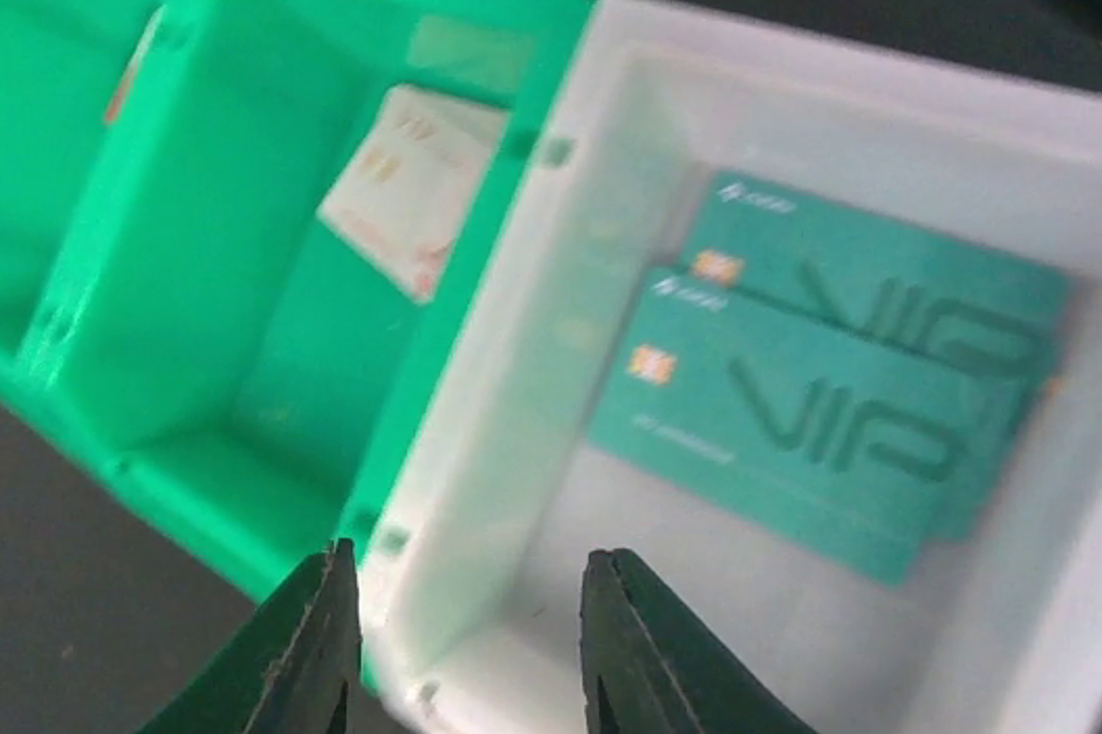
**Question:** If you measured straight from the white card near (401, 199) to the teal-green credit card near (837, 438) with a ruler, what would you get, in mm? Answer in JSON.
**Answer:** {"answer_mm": 150}

